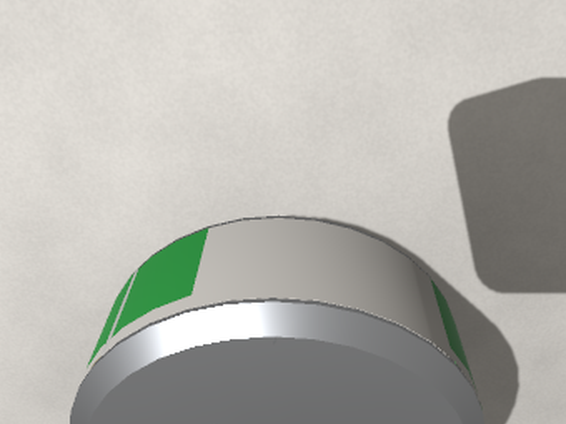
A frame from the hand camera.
Looking at the surface at column 245, row 368 and the surface at column 480, row 313, the camera sits closer to the surface at column 245, row 368.
Looking at the surface at column 383, row 340 and the surface at column 62, row 158, the camera sits closer to the surface at column 383, row 340.
The estimated depth of the can at pixel column 278, row 393 from the camera is 3.8 inches.
The estimated depth of the surface at column 533, row 93 from the camera is 4.1 inches.
